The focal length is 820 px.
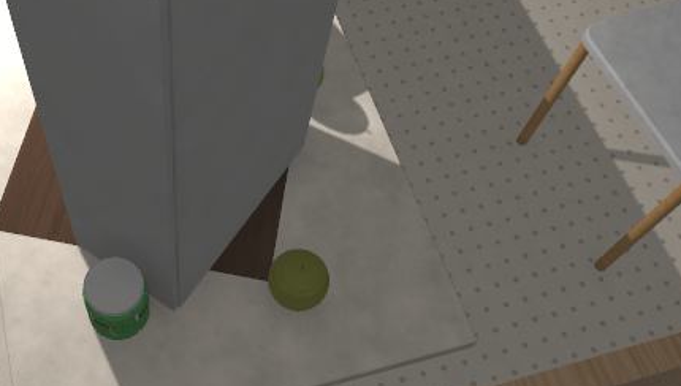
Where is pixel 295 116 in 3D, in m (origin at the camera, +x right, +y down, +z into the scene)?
(-0.057, -0.096, 1.023)

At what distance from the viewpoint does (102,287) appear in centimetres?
92.8

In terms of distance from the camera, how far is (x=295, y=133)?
1079 millimetres

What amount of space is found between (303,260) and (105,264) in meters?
0.241

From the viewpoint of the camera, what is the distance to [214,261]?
1067mm

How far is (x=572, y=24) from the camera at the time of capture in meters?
2.500

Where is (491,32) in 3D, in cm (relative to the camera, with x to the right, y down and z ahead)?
(43.6, -47.0, 244.0)

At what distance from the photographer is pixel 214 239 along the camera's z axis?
3.274ft

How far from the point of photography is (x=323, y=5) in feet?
2.817

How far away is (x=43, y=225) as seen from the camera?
3.454 ft

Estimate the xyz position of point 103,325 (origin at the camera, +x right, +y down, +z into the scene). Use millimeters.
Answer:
(-279, 157, 950)

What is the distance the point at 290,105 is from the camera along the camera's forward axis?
0.969 m

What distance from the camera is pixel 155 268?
936mm

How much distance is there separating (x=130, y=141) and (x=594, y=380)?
0.409m
